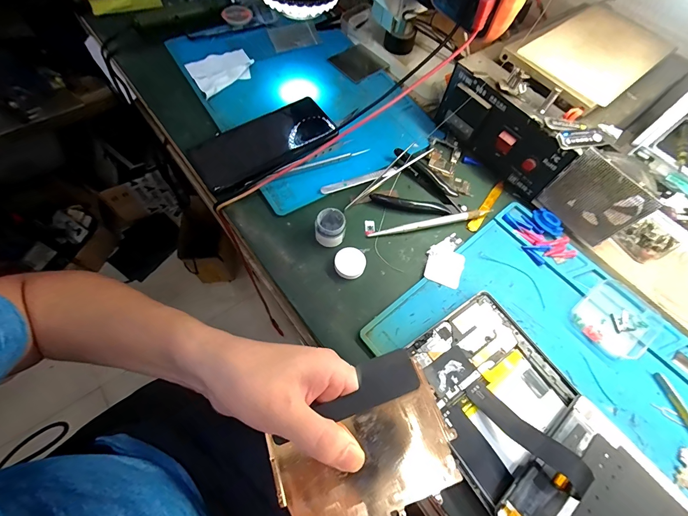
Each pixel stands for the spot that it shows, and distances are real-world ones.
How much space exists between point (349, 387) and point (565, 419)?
18.8 centimetres

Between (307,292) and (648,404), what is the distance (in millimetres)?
324

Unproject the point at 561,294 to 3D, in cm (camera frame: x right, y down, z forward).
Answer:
(22.2, 3.7, 32.8)

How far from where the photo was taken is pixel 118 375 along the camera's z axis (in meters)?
0.971

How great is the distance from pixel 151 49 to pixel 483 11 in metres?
0.459

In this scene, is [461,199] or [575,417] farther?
[461,199]

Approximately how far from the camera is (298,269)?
0.326 meters

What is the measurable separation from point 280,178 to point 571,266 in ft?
1.084

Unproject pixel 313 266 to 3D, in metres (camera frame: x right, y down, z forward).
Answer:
(-0.031, 0.008, 0.328)

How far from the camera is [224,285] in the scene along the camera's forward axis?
109.7 centimetres

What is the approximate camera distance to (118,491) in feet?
1.015

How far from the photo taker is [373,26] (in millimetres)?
475

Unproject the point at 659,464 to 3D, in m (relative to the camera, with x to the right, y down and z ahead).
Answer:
(0.260, 0.171, 0.265)

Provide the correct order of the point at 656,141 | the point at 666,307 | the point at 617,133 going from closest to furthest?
the point at 617,133, the point at 666,307, the point at 656,141

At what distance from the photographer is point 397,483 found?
7.80 inches

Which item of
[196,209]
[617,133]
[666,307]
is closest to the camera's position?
[617,133]

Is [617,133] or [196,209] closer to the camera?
[617,133]

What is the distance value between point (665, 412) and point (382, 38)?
1.765 ft

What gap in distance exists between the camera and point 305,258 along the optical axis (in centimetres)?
33.3

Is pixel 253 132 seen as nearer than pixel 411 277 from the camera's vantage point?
No

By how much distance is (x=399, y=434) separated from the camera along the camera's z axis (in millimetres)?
211

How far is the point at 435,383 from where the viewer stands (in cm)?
27.5

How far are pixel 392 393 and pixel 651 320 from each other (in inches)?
11.27
